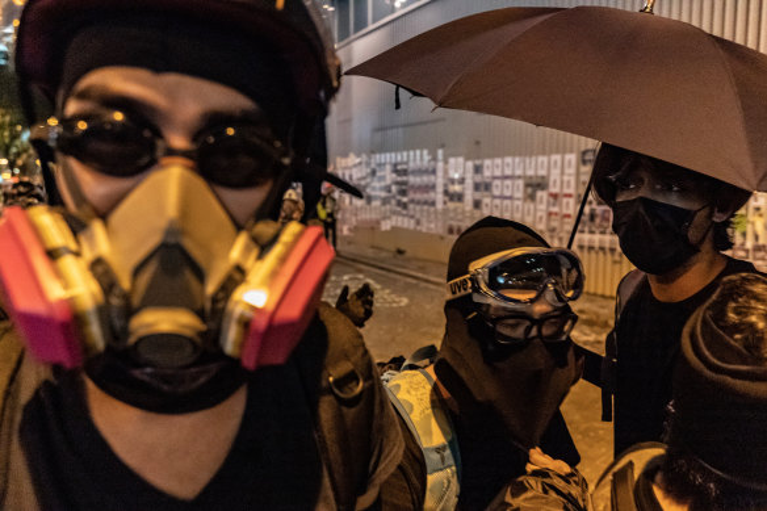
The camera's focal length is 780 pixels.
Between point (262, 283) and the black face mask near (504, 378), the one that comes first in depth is point (262, 283).
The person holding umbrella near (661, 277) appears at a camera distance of 1.39 meters.
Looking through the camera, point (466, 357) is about 1.31 meters away.
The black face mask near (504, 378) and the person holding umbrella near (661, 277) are 0.34 meters apart.
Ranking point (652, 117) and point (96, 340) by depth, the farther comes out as point (652, 117).
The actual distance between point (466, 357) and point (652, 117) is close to 0.48 meters.
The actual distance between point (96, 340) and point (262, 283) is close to 0.16 meters.
